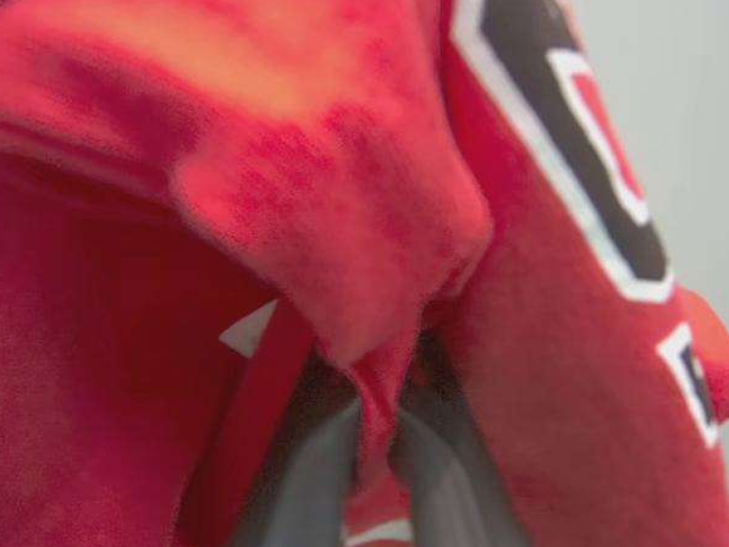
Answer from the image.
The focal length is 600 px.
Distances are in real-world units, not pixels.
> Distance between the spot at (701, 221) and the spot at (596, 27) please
~19.6 centimeters
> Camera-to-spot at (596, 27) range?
~52.5 centimeters
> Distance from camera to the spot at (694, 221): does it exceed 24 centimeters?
yes
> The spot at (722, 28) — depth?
~47.5 centimeters
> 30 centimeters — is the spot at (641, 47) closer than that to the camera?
no
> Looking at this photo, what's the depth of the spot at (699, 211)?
~53.3 centimeters
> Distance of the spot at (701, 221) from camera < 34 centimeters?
no
